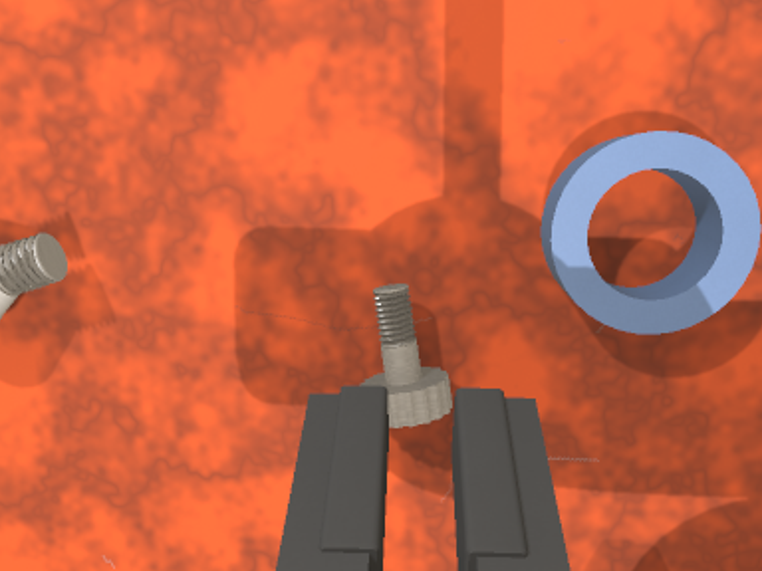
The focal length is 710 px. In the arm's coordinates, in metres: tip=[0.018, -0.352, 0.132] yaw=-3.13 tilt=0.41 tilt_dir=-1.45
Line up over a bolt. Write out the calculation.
Bolt: pixel (403, 367)
Going straight down, the gripper lands at: (428, 336)
Error right in the image: about -0.006 m
Error up in the image: about -0.005 m
Image right, in the arm's axes = (cos(yaw), sin(yaw)) = (cos(-3.13), sin(-3.13)) = (-1.000, -0.012)
Image up, in the arm's axes = (-sin(yaw), cos(yaw)) = (0.012, -1.000)
Move = error right * image right + error up * image up = -0.006 * (-1.000, -0.012) + (-0.005) * (0.012, -1.000) = (0.006, 0.005) m
Target = tip + move = (0.018, -0.352) + (0.006, 0.005) = (0.024, -0.347) m
Distance to move = sqrt(0.006^2 + 0.005^2) = 0.008 m
Already lined up (within 0.02 m)? 0.008 < 0.02, so yes
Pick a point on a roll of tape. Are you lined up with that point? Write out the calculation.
Roll of tape: pixel (707, 254)
Going straight down, the gripper lands at: (428, 336)
Error right in the image: about 0.069 m
Error up in the image: about 0.026 m
Image right, in the arm's axes = (cos(yaw), sin(yaw)) = (cos(-3.13), sin(-3.13)) = (-1.000, -0.012)
Image up, in the arm's axes = (-sin(yaw), cos(yaw)) = (0.012, -1.000)
Move = error right * image right + error up * image up = 0.069 * (-1.000, -0.012) + 0.026 * (0.012, -1.000) = (-0.069, -0.027) m
Target = tip + move = (0.018, -0.352) + (-0.069, -0.027) = (-0.051, -0.379) m
Distance to move = sqrt((-0.069)^2 + (-0.027)^2) = 0.074 m
Lined up (within 0.02 m)? 0.074 >= 0.02, so no
